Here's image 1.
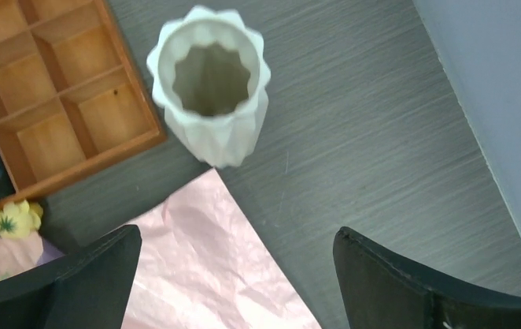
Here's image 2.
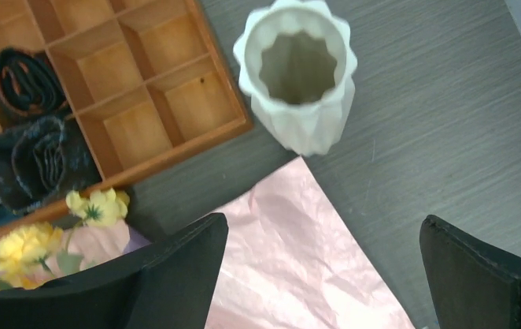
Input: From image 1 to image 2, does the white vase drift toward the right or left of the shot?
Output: right
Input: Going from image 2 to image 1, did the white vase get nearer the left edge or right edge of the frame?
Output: left edge
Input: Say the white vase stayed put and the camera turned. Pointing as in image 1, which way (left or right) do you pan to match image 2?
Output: left
